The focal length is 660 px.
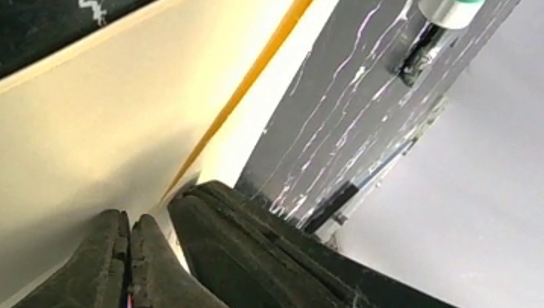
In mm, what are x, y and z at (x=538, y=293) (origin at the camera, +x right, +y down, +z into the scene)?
(290, 155, 804)

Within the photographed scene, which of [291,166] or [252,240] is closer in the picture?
[252,240]

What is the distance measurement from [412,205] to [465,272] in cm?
10.0

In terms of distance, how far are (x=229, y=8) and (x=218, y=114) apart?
4.0cm

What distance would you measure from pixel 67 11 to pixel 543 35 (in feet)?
2.127

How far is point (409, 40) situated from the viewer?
1.011ft

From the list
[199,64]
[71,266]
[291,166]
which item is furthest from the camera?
[291,166]

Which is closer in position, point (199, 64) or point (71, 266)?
point (71, 266)

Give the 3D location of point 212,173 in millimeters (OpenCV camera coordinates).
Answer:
(-17, 6, 185)

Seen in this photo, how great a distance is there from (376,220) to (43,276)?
768 millimetres

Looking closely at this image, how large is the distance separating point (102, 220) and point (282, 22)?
0.057 meters

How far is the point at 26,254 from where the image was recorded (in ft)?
0.394

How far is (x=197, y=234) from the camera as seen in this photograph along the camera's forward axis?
167 millimetres

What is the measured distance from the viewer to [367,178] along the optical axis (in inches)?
26.70

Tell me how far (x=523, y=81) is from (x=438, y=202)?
0.612 ft

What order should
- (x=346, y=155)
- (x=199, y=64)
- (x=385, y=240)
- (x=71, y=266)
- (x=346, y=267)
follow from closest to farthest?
(x=71, y=266) → (x=199, y=64) → (x=346, y=267) → (x=346, y=155) → (x=385, y=240)

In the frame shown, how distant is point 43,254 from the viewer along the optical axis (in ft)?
0.415

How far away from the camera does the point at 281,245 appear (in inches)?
6.35

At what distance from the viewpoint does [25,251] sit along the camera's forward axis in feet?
0.389

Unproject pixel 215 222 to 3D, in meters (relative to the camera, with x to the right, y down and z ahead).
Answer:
(-0.014, 0.017, 0.164)

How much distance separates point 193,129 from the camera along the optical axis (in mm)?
147

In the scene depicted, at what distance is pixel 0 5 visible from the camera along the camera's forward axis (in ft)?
0.227
